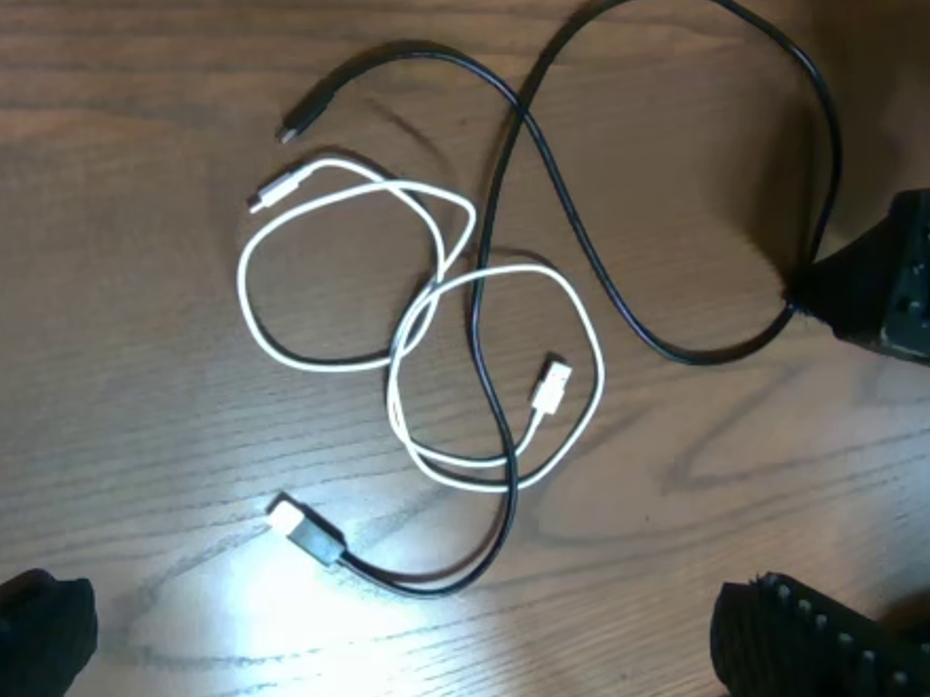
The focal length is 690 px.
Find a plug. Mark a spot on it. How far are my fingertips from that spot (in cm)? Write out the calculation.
Where the fingertips would meet: pixel (402, 614), depth ~ 9.5 cm
Plug: pixel (292, 518), depth ~ 32.6 cm
Forward = object depth - fingertip depth = 32.6 - 9.5 = 23.1 cm
Right of the fingertips ~ -5.4 cm
Down from the fingertips ~ 3.6 cm
Distance = sqrt(forward**2 + right**2 + down**2) = sqrt(23.1**2 + (-5.4)**2 + 3.6**2) = 24.0 cm
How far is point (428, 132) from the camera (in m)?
0.316
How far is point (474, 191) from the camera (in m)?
0.327
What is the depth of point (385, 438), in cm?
33.5
